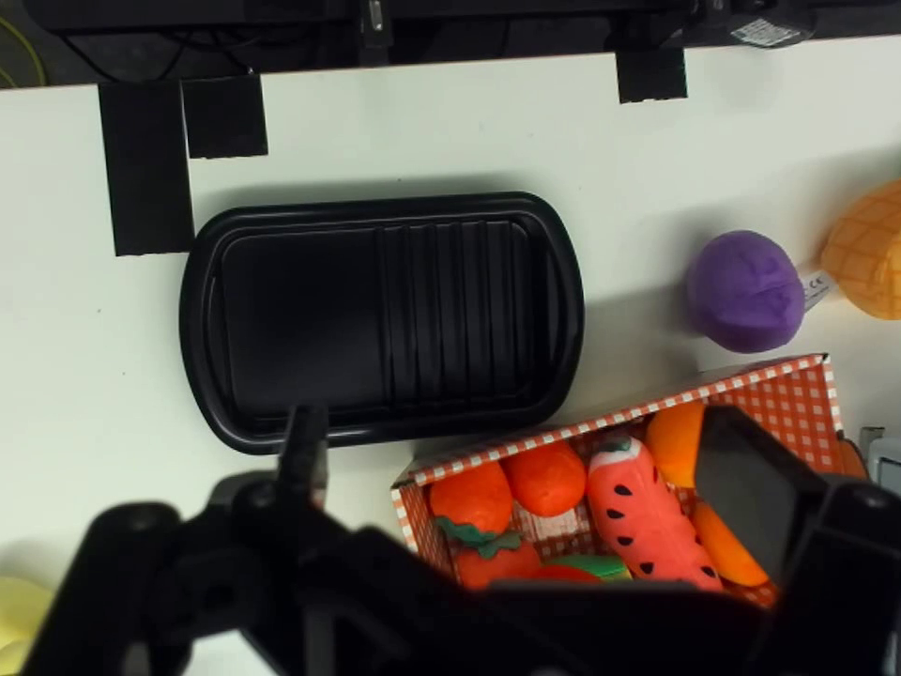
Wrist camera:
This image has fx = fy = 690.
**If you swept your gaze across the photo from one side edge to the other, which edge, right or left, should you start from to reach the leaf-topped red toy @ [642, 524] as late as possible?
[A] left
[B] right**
A

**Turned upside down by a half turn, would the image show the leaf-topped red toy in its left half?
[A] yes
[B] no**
A

